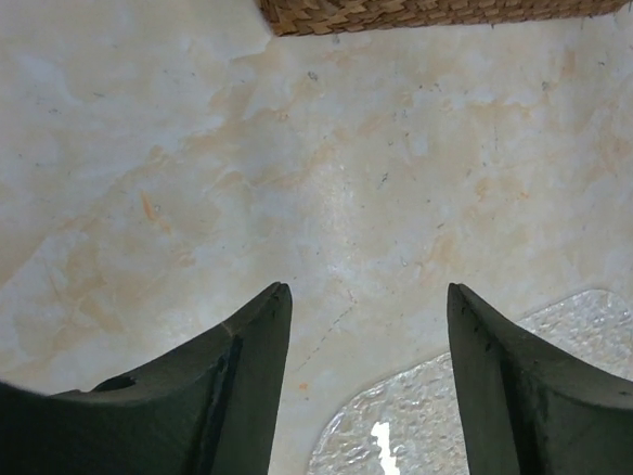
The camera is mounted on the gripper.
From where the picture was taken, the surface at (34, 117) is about 8.2 inches away.
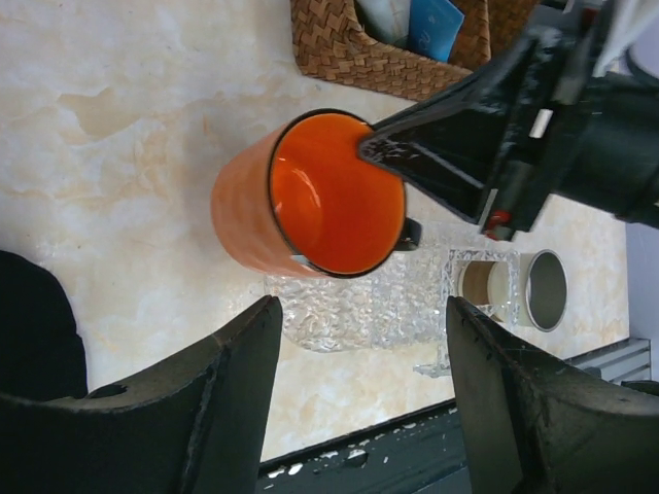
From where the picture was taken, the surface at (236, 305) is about 12.8 inches away.
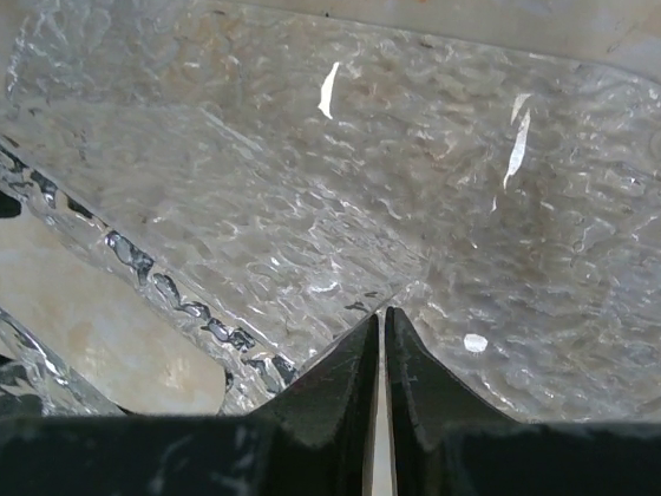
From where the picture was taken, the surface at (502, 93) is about 5.7 inches away.
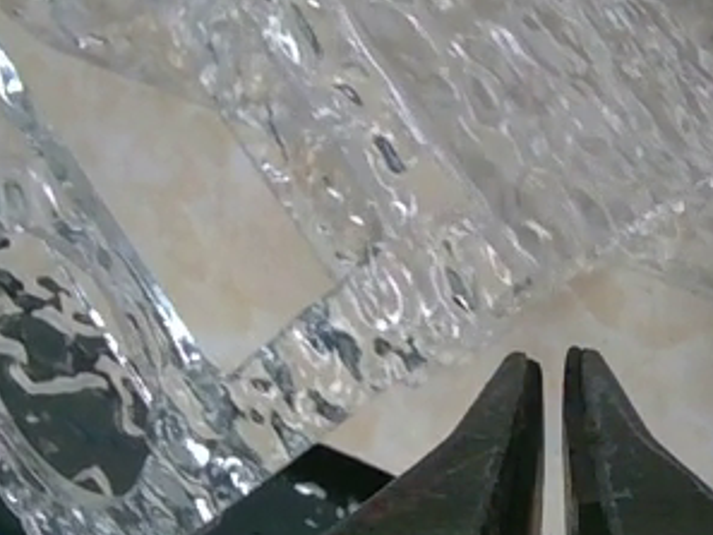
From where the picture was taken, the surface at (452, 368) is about 8.4 inches away.
